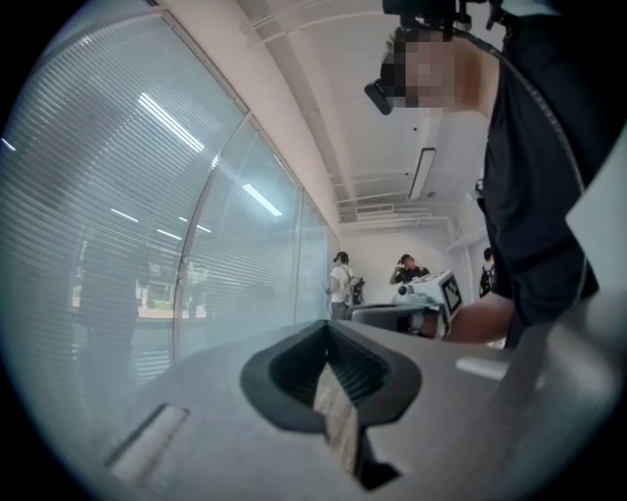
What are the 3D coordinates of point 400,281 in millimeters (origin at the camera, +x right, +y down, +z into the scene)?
(1450, 561, 2335)

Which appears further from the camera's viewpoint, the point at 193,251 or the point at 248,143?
the point at 248,143

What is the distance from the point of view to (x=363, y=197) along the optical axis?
3.384 metres

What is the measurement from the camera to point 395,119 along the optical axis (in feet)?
5.393

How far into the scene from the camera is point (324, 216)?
8.238 feet

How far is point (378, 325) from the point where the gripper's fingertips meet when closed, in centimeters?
8.7

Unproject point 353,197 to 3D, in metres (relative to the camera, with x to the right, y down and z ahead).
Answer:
(0.905, -1.287, 3.482)

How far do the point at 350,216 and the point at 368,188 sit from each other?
87.0cm

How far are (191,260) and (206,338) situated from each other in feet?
1.218

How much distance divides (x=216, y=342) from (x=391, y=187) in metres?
3.815

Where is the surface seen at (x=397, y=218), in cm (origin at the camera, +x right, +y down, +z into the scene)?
(196.0, -74.1, 329.5)

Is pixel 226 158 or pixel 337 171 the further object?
pixel 337 171

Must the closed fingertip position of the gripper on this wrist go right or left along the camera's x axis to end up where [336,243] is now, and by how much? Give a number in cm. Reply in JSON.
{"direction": "right", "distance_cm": 43.6}

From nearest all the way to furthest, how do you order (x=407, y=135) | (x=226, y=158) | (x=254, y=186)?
(x=226, y=158), (x=254, y=186), (x=407, y=135)

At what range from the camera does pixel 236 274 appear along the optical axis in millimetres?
786

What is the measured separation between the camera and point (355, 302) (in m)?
1.891

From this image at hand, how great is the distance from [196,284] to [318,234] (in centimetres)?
176.1

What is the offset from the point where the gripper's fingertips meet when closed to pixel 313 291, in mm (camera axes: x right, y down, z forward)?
(-40, 482, 1725)

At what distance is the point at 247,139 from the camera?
2.859 ft

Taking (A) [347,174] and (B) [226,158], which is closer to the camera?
(B) [226,158]

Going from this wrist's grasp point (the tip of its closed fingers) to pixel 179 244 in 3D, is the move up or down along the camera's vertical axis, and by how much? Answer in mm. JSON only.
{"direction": "up", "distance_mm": 74}

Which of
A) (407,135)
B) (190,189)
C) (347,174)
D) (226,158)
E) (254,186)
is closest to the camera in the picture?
(190,189)

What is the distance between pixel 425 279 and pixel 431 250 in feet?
12.721

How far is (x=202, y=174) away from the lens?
584 mm

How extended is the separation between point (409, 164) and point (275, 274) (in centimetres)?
307.9

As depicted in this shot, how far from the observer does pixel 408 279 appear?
2.234 meters

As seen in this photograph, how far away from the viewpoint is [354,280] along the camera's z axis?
1984 mm
